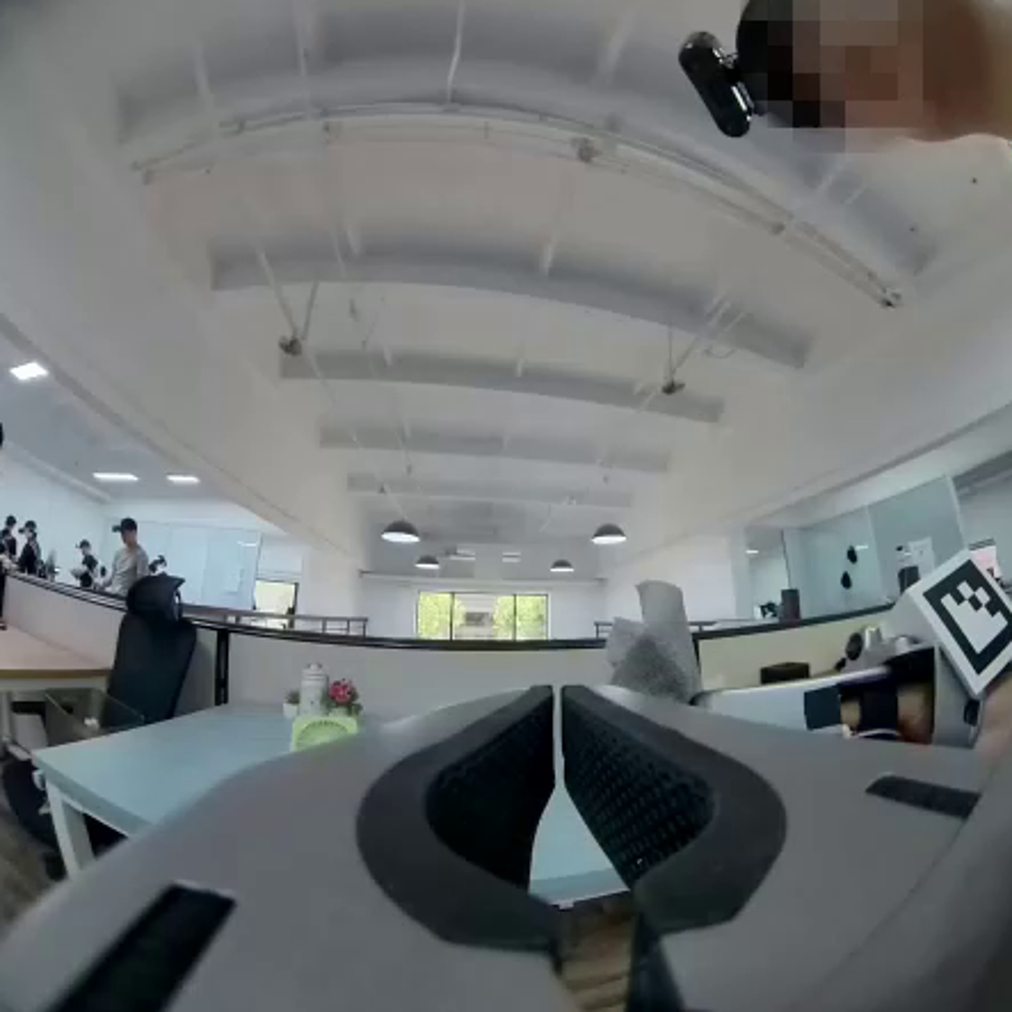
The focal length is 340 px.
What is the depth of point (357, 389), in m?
3.708
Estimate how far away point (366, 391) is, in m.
3.781
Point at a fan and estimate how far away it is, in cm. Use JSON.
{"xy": [323, 729], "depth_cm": 55.9}
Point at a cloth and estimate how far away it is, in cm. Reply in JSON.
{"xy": [656, 649], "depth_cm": 18.4}
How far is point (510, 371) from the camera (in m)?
3.715
